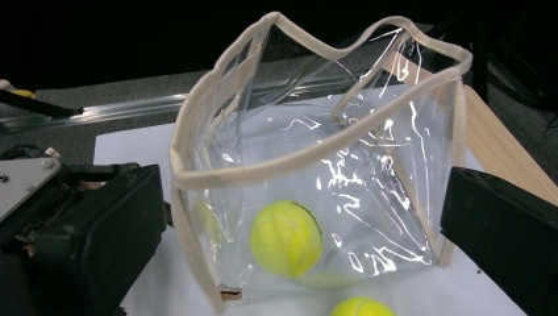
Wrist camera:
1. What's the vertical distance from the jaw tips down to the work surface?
0.217 m
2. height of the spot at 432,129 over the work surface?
0.025 m
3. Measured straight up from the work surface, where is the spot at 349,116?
0.035 m
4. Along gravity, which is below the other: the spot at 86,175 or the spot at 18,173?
the spot at 86,175
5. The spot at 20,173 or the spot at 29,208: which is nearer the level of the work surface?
the spot at 29,208
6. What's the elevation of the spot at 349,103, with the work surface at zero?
0.048 m
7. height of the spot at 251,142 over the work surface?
0.000 m
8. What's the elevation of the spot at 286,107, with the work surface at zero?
0.018 m
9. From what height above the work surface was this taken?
0.311 m
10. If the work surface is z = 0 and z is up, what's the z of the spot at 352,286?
0.000 m
